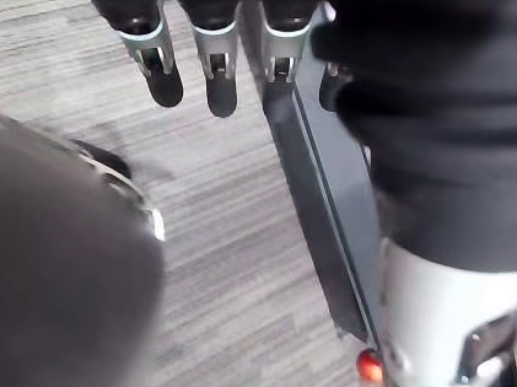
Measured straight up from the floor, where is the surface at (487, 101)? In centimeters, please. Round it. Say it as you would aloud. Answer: fifty-nine centimetres
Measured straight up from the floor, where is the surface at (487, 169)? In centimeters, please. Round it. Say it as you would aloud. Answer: fifty-eight centimetres
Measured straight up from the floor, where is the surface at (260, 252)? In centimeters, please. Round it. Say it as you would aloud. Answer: zero centimetres
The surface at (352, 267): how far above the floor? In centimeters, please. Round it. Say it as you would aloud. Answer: fifteen centimetres
